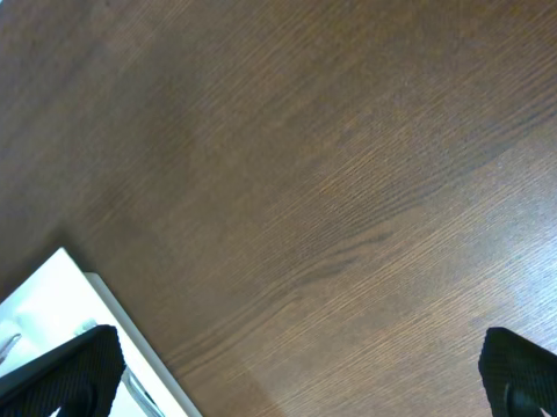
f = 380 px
Depth of pixel x=13, y=365 minus depth of pixel x=518, y=338?
=> Approx. 34.5cm.
What is the distance between the camera and pixel x=356, y=85?
=> Approx. 31.4cm.
What's the range from the camera to pixel x=389, y=247?
=> Approx. 31.9cm.
What's the camera's distance to pixel x=214, y=244?
=> Approx. 35.9cm.
